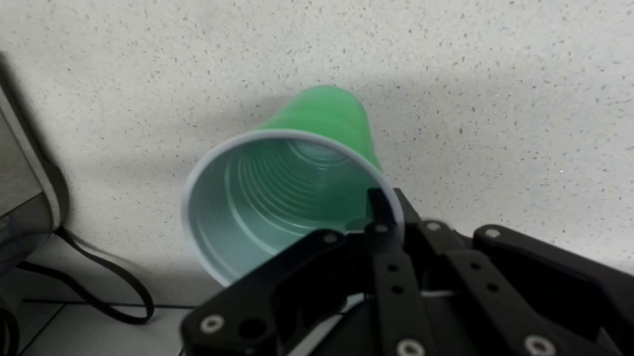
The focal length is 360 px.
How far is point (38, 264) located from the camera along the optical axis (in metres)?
0.458

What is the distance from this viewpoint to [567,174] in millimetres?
293

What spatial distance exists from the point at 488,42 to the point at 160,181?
1.023ft

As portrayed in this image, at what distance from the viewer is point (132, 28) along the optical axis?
0.924ft

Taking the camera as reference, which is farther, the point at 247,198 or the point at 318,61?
the point at 318,61

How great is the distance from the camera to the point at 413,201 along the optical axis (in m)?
0.328

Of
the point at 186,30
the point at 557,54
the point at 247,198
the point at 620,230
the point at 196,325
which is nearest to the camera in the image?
the point at 196,325

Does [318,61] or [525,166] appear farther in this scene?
[525,166]

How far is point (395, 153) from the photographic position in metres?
0.306

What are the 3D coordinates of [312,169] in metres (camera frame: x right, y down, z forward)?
(-0.005, -0.003, 0.251)

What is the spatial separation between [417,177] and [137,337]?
391 millimetres

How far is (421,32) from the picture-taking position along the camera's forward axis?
0.831ft

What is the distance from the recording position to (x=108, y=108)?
1.060 ft

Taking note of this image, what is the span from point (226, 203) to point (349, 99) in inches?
4.96

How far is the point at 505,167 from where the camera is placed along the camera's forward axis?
0.977ft

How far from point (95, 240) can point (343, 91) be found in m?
0.343

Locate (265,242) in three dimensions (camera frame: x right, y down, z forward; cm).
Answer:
(-3.0, 3.7, 19.3)

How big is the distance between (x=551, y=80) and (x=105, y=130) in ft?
1.225

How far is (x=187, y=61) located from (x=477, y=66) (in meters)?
0.221

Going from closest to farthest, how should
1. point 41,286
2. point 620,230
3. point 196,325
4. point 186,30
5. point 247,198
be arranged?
point 196,325, point 247,198, point 186,30, point 620,230, point 41,286

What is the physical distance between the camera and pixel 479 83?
0.266m

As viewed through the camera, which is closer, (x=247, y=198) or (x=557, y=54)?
(x=247, y=198)

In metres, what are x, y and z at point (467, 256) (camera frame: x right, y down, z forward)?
(0.041, 0.023, 0.101)
